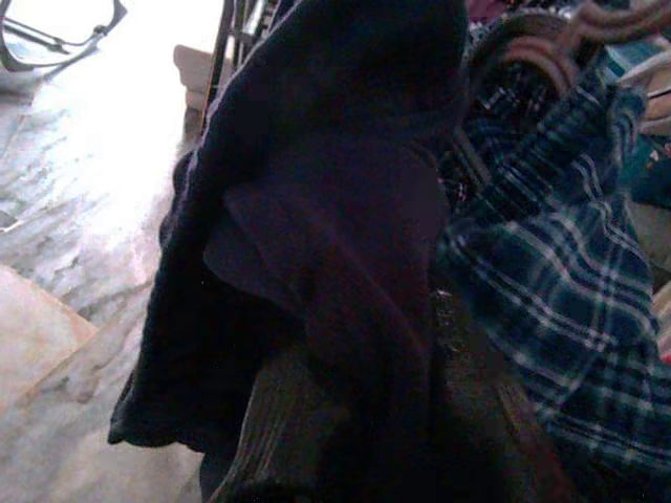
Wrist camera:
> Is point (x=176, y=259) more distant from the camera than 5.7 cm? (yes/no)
Yes
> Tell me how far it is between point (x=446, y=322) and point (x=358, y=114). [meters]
~0.040 m
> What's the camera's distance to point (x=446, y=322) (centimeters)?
~6.4 cm
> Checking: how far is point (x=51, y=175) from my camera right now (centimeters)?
~100.5 cm
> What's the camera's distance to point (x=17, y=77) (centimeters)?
~119.7 cm
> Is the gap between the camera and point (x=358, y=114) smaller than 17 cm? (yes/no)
Yes
